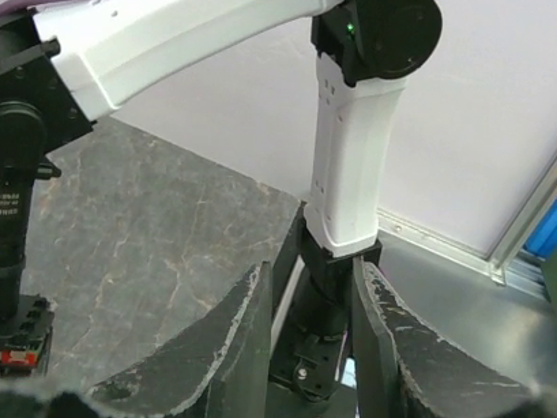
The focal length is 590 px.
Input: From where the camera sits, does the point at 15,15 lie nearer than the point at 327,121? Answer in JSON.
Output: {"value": true}
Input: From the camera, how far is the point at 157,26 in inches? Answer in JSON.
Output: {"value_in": 13.5}
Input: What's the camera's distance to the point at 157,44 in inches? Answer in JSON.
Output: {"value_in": 13.7}
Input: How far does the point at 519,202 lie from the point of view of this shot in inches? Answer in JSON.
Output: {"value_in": 34.0}
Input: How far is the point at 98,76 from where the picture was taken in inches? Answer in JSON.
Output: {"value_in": 13.4}
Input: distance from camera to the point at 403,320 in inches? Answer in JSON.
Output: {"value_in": 4.0}
